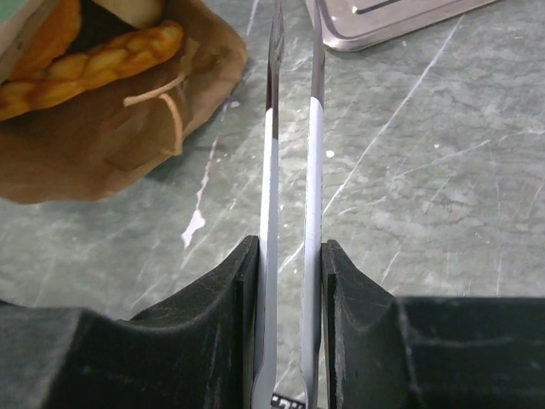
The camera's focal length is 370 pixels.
Report the depth value at point x=118, y=254.
38.8 centimetres

how far away is point x=214, y=210 from the camera in this shot
37.0 centimetres

What is the Euclidean distance between point x=531, y=205 and point x=80, y=130?
44.5 centimetres

Find the depth of point x=531, y=205.
29.6 centimetres

what's the gap in depth from point x=476, y=280 to point x=80, y=130
10.8 centimetres

What's the z-distance of point x=456, y=31 from the camera?
33.5 centimetres

Please report the distance between the lens and point x=346, y=263.
11.3 centimetres

